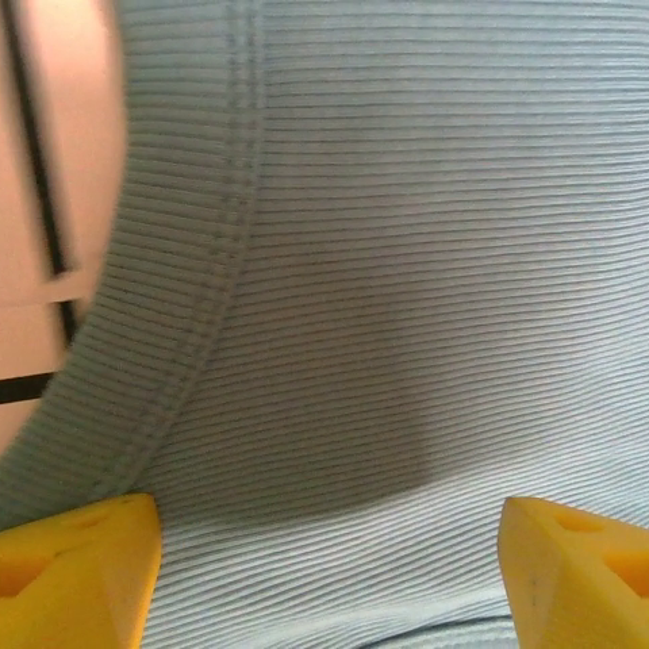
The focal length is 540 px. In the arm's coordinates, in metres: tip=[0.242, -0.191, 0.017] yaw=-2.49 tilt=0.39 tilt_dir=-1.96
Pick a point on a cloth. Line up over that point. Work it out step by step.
Cloth: at (429, 271)
Where the gripper would land: (312, 494)
Error right in the image ≈ 0.023 m
Error up in the image ≈ 0.042 m
Image right, in the arm's axes = (cos(yaw), sin(yaw)) = (cos(-2.49), sin(-2.49)) = (-0.795, -0.606)
Image up, in the arm's axes = (-sin(yaw), cos(yaw)) = (0.606, -0.795)
Move = error right · image right + error up · image up = 0.023 · (-0.795, -0.606) + 0.042 · (0.606, -0.795) = (0.007, -0.047) m
New position = tip + move = (0.242, -0.191) + (0.007, -0.047) = (0.249, -0.238) m
Length of the move = √(0.007² + (-0.047)²) = 0.048 m
Already lined up (within 0.02 m)? 0.048 ≥ 0.02, so no
